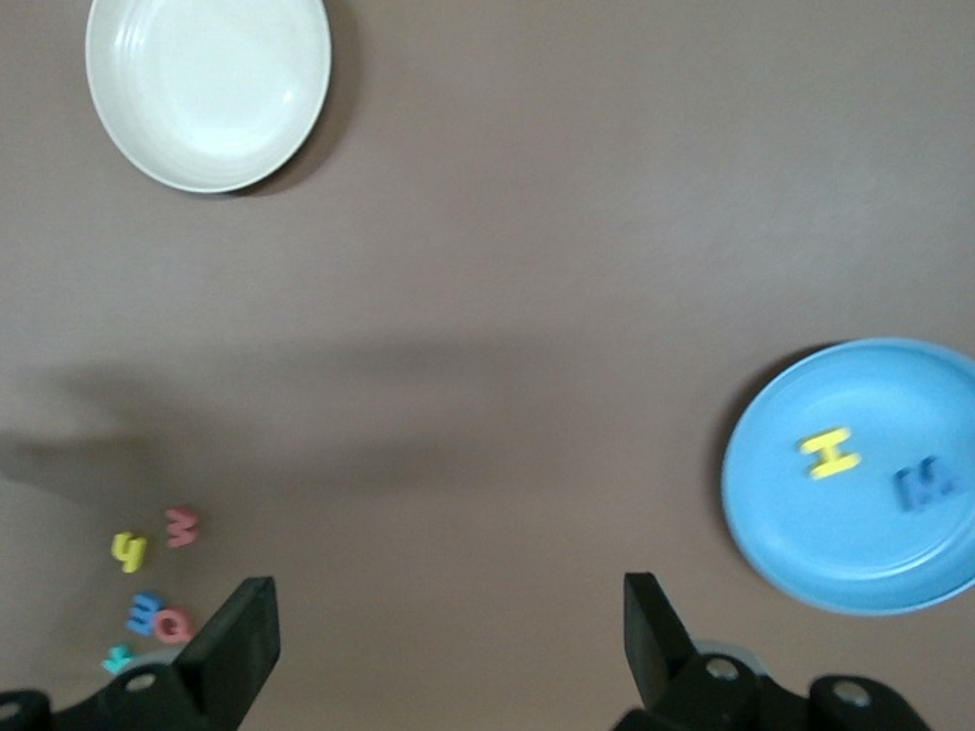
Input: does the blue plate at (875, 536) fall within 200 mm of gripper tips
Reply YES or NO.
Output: NO
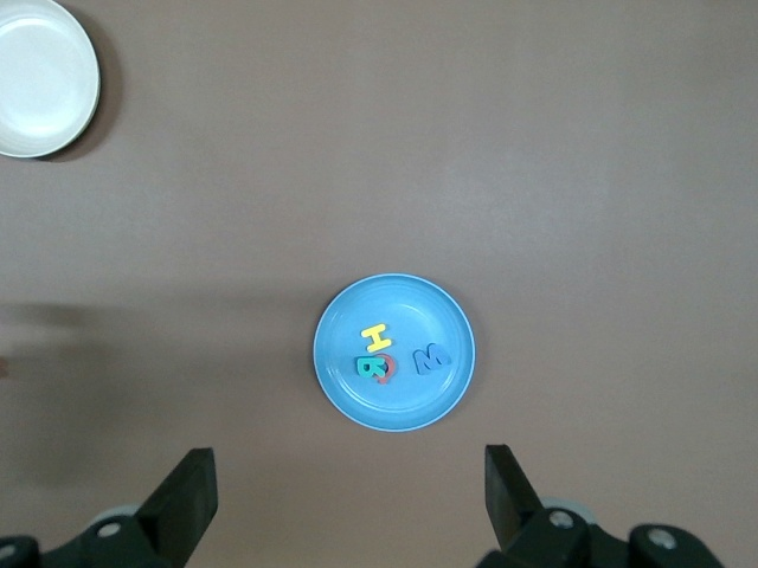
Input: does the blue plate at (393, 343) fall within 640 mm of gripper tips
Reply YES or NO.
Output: YES
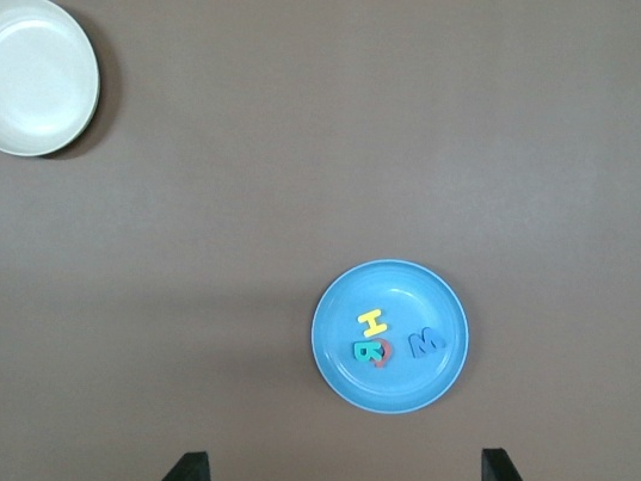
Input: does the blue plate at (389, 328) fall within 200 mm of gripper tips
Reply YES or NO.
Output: NO
